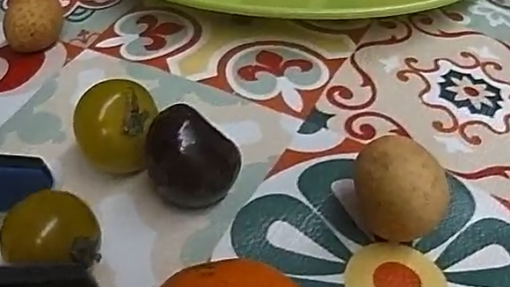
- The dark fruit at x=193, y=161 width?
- 29 millimeters
